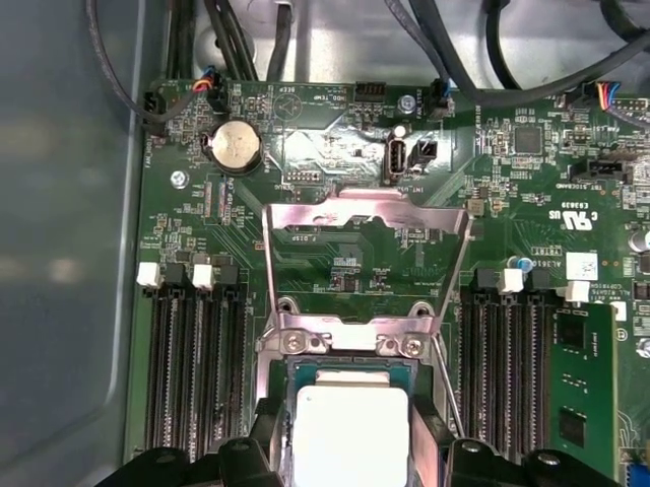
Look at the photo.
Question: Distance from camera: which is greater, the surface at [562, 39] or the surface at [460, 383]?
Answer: surface at [562, 39]

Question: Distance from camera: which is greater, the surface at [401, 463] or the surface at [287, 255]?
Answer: surface at [287, 255]

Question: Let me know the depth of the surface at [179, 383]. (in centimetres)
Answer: 15.9

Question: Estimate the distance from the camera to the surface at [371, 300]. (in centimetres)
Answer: 16.4

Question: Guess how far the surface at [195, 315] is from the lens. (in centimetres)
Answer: 16.0

